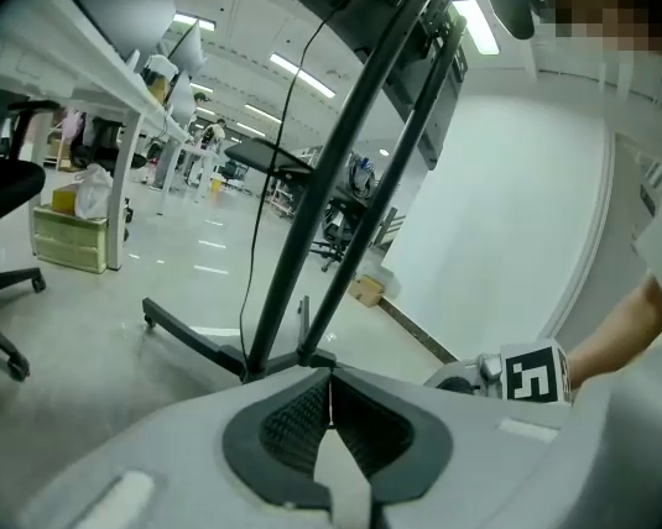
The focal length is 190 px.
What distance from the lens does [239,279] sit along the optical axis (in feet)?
3.469

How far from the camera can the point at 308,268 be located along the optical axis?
1.819 meters

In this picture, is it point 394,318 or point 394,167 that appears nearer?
point 394,167

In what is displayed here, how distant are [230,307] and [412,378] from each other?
3.330 ft

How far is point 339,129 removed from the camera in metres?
0.289

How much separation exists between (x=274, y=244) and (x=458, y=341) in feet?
6.657

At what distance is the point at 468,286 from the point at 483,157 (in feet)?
3.481

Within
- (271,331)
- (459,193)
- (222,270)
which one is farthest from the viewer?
(459,193)

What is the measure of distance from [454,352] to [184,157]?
14.908 ft

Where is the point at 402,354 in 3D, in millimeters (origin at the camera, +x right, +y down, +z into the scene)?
(464, 569, 1076)

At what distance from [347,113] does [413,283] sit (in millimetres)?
1458

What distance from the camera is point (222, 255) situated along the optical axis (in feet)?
4.093

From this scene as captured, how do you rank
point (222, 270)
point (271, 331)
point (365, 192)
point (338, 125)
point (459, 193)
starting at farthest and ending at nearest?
1. point (459, 193)
2. point (222, 270)
3. point (365, 192)
4. point (271, 331)
5. point (338, 125)

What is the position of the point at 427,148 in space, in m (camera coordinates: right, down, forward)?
(0.395, -0.481, 0.666)

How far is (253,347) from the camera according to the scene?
0.399 meters

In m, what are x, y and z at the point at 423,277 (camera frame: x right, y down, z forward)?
(0.762, 0.099, 1.448)

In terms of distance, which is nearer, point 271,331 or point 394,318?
point 271,331

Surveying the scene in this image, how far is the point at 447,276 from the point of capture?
51.46 inches

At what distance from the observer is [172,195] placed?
215.4cm

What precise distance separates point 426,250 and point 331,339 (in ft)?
3.602

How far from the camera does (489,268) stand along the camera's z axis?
3.546ft

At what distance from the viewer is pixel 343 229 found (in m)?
1.891

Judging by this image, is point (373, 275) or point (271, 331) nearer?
point (271, 331)
